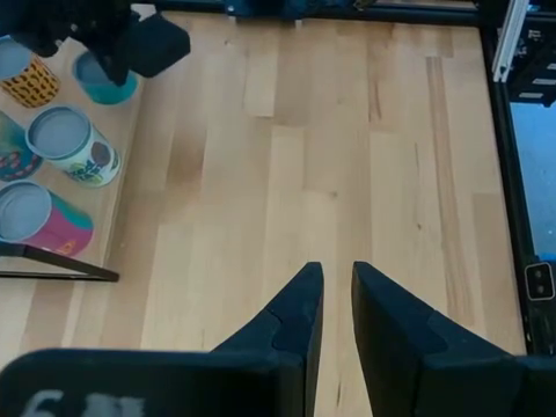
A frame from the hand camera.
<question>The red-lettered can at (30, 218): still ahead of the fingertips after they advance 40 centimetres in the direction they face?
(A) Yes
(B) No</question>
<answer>(B)</answer>
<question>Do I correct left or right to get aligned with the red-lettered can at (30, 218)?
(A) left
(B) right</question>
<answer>(A)</answer>
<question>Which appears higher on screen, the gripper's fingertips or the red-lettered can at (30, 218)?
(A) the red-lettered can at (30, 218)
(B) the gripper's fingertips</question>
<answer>(A)</answer>
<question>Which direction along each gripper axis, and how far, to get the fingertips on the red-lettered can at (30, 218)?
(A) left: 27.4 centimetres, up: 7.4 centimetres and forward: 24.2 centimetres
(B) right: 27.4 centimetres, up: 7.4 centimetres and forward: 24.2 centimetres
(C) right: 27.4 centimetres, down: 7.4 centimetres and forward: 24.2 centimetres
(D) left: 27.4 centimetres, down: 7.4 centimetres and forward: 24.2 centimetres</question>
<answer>(D)</answer>
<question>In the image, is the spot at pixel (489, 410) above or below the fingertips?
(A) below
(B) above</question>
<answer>(A)</answer>
